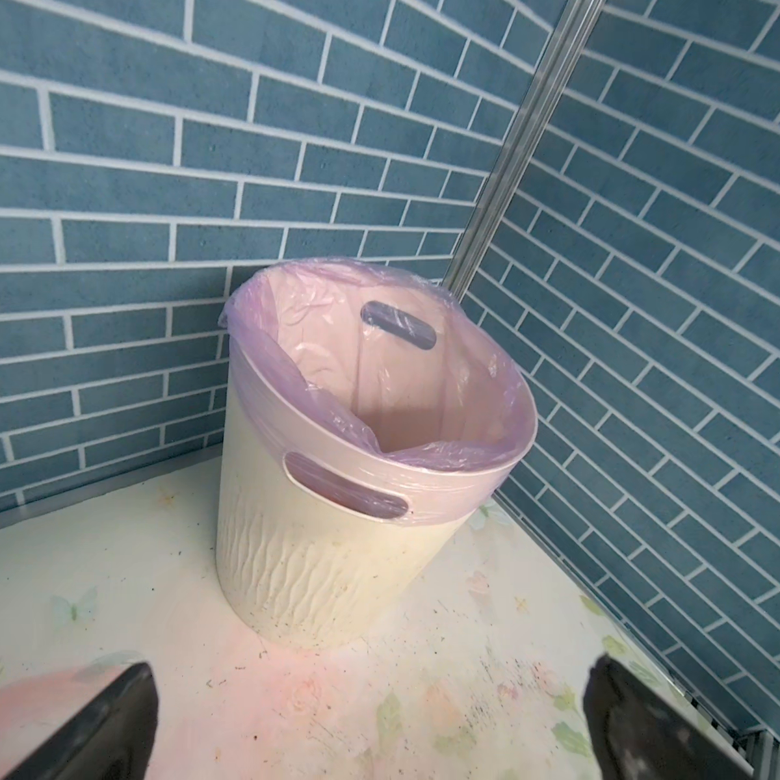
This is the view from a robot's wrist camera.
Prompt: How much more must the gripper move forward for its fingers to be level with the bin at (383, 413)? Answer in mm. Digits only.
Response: 393

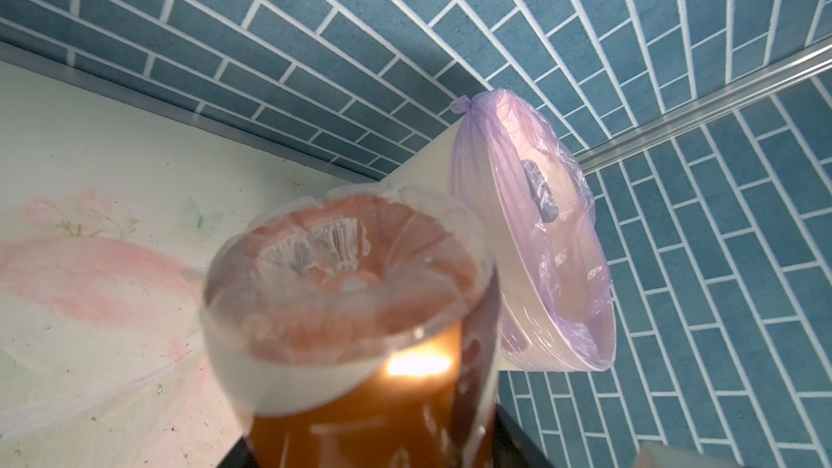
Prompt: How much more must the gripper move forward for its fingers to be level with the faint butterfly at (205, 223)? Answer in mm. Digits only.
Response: 276

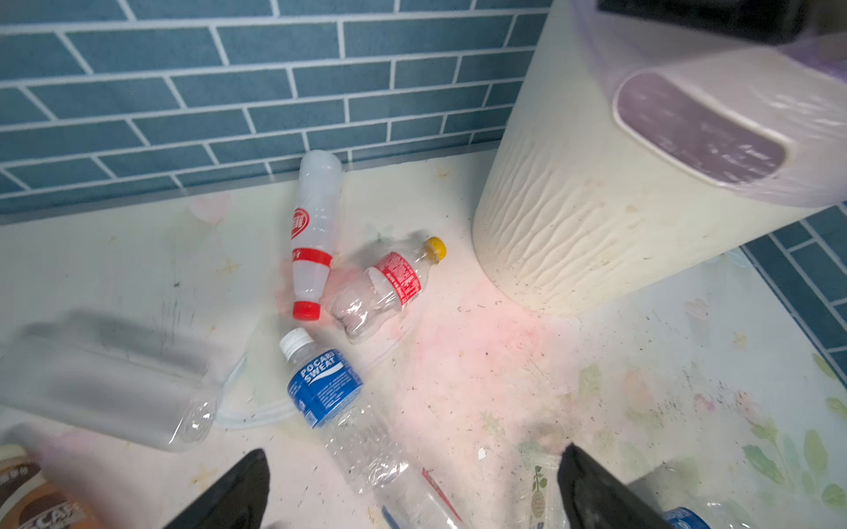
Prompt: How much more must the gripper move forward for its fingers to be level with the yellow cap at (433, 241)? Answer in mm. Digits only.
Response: 297

